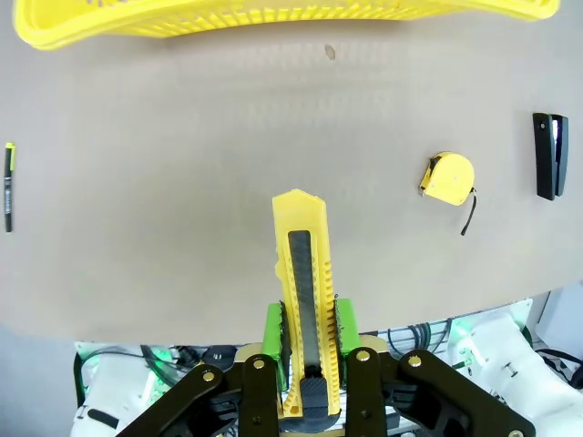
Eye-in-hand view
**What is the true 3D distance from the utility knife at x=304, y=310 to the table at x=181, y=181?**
roughly 11.0 inches

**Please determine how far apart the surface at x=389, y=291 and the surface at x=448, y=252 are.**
roughly 3.9 inches

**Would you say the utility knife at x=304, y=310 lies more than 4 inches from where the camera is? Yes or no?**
yes

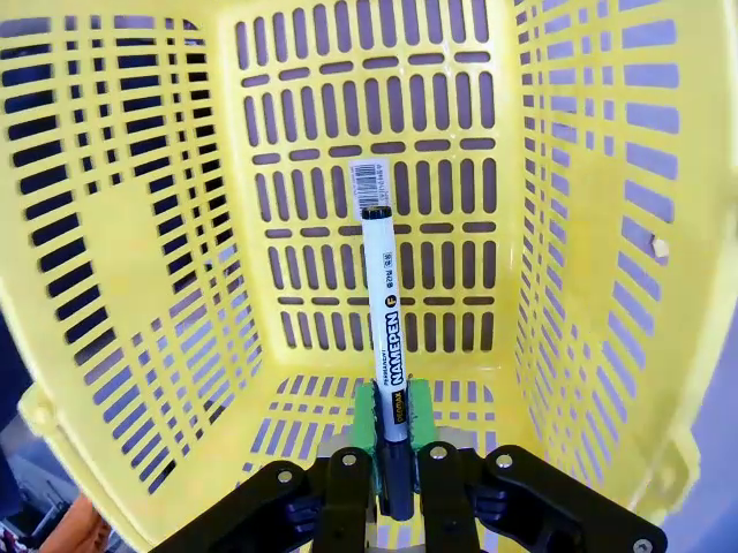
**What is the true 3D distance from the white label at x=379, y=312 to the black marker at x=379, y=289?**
roughly 0.3 inches

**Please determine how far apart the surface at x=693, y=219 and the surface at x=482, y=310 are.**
roughly 8.4 inches

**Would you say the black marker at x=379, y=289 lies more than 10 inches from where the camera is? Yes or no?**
no

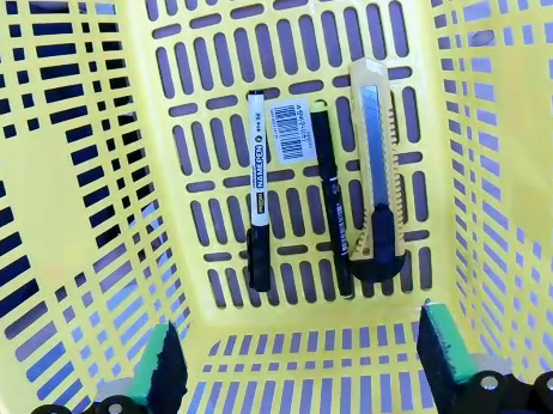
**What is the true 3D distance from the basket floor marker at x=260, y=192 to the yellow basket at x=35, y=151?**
roughly 5.7 inches

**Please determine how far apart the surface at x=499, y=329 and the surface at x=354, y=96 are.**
roughly 6.4 inches

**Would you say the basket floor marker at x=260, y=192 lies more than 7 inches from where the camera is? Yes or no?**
yes

